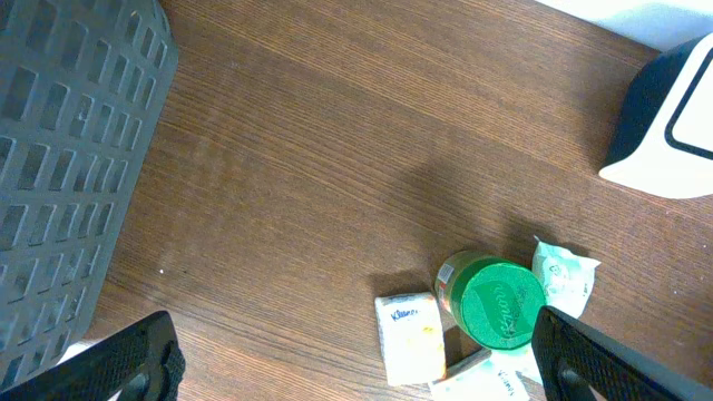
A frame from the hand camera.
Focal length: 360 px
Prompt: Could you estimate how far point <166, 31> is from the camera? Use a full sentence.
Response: The camera is separated from point <166, 31> by 31.4 cm.

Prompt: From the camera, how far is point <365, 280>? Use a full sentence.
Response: Seen from the camera, point <365, 280> lies at a depth of 35.0 cm.

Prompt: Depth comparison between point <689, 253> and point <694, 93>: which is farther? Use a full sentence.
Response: Of the two, point <689, 253> and point <694, 93>, the farther is point <689, 253>.

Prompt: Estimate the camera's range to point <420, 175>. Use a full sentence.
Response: The camera sees point <420, 175> at a depth of 35.4 cm.

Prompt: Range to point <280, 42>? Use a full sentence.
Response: The distance between the lens and point <280, 42> is 35.5 cm.

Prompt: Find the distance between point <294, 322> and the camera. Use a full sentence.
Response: Relative to the camera, point <294, 322> sits at a depth of 34.6 cm.

